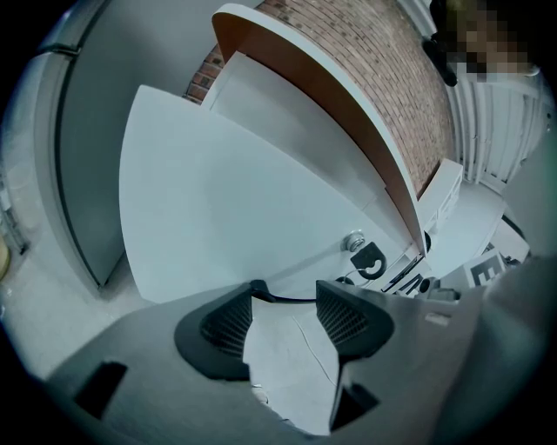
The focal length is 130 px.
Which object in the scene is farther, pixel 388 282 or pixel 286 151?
pixel 388 282

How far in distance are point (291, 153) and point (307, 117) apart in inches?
1.91

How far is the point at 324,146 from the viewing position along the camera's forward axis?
0.16 m

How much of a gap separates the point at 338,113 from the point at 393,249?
1.803 ft

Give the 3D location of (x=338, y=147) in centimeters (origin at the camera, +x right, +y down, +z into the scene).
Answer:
(7.9, -10.4, 16.2)

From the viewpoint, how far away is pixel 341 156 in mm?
171

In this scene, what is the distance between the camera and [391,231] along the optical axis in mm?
350

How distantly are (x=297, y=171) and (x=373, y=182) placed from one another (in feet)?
0.52

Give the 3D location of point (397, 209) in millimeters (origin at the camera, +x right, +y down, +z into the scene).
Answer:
(320, -35, 294)

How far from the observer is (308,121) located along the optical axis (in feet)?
0.45

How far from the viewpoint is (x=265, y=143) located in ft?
0.46

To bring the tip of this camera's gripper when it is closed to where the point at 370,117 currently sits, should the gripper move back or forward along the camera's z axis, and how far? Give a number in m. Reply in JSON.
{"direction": "back", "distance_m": 0.019}

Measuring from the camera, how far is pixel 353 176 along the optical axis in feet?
0.63

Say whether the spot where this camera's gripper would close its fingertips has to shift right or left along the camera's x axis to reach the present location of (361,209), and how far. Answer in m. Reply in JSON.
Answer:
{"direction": "right", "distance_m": 0.155}

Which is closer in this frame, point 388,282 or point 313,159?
point 313,159

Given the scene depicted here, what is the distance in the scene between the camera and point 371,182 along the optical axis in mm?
209

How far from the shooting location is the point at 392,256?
470mm

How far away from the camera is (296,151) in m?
0.16

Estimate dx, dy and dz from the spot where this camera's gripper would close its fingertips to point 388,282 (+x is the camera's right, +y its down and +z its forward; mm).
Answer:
(711, 355, 583)

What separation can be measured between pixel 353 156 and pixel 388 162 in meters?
0.05

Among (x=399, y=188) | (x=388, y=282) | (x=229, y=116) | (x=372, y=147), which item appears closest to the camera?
(x=229, y=116)

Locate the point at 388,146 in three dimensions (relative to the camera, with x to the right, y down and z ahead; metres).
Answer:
(0.120, -0.085, 0.111)

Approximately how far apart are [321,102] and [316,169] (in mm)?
87

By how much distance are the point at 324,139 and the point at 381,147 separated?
0.07 metres

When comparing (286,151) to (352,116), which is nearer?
(352,116)

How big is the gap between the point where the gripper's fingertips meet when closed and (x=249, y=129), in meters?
0.17

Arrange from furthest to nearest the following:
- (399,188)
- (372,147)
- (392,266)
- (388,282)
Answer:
(388,282)
(392,266)
(399,188)
(372,147)
